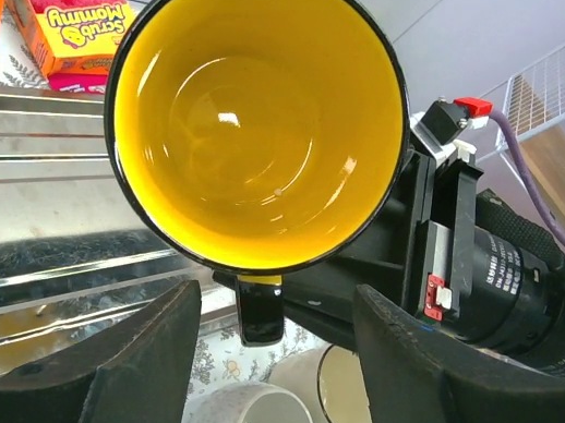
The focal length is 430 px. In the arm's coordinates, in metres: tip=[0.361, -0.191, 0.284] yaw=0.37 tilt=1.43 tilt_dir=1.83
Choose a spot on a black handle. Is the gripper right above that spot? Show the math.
Black handle: at (260, 301)
Where the gripper would land: (271, 294)
Offset right in the picture ~ -0.001 m
Offset up in the picture ~ -0.002 m
Picture right, in the arm's axes = (cos(yaw), sin(yaw)) = (cos(0.37), sin(0.37)) = (0.932, 0.362)
Picture up, in the arm's axes = (-sin(yaw), cos(yaw)) = (-0.362, 0.932)
Move = offset right * picture right + offset up * picture up = -0.001 * (0.932, 0.362) + (-0.002) * (-0.362, 0.932) = (0.000, -0.002) m
Target = tip + move = (0.361, -0.191) + (0.000, -0.002) = (0.361, -0.193) m
Distance to move = sqrt(0.000**2 + (-0.002)**2) = 0.002 m
Lined up (within 0.02 m)? 0.002 < 0.02, so yes
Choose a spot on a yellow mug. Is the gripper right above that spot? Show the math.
Yellow mug: at (257, 119)
Where the gripper would land: (271, 294)
Offset right in the picture ~ -0.021 m
Offset up in the picture ~ 0.056 m
Picture right, in the arm's axes = (cos(yaw), sin(yaw)) = (cos(0.37), sin(0.37)) = (0.932, 0.362)
Picture up, in the arm's axes = (-sin(yaw), cos(yaw)) = (-0.362, 0.932)
Move = offset right * picture right + offset up * picture up = -0.021 * (0.932, 0.362) + 0.056 * (-0.362, 0.932) = (-0.040, 0.045) m
Target = tip + move = (0.361, -0.191) + (-0.040, 0.045) = (0.321, -0.146) m
Distance to move = sqrt((-0.040)**2 + 0.045**2) = 0.060 m
Lined up (within 0.02 m)? 0.060 >= 0.02, so no
